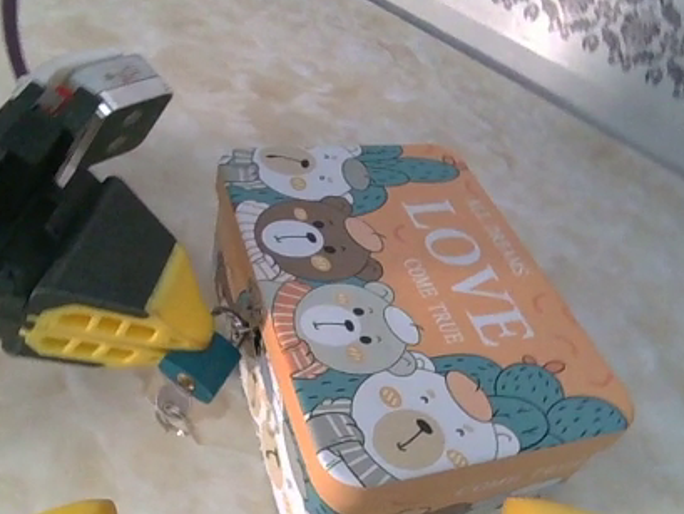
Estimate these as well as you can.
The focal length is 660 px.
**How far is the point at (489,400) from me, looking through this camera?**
I'd say 23.8 centimeters.

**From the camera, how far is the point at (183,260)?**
Roughly 24.2 centimeters.

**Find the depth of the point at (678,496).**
31.6 centimeters, roughly.

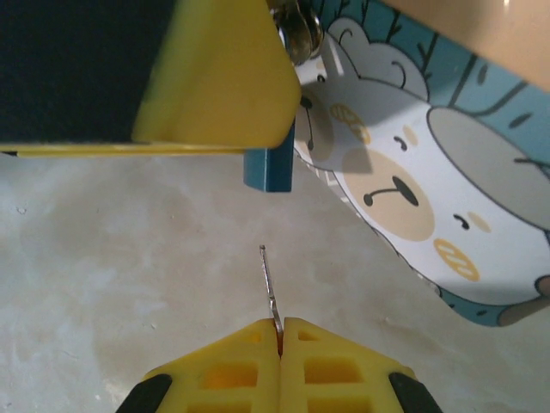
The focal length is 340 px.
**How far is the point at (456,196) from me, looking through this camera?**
I'd say 6.8 centimeters.

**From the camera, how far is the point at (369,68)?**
Roughly 7.0 centimeters.

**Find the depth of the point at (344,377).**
7.2 centimeters, roughly.

